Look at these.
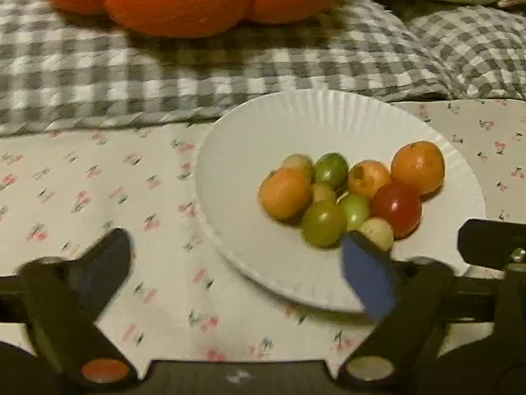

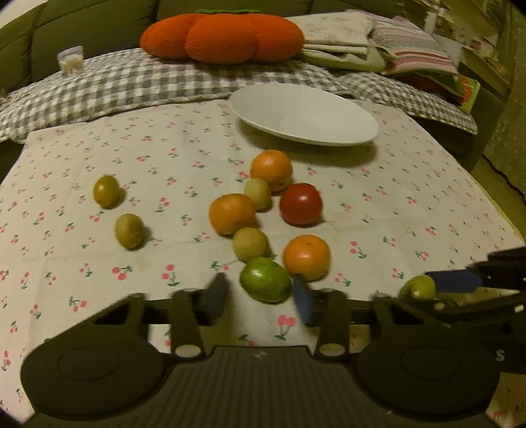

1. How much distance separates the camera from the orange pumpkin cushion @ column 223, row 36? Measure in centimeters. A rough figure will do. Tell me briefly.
Around 32 cm.
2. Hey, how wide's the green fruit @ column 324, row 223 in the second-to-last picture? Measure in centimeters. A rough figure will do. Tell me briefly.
Maybe 3 cm.
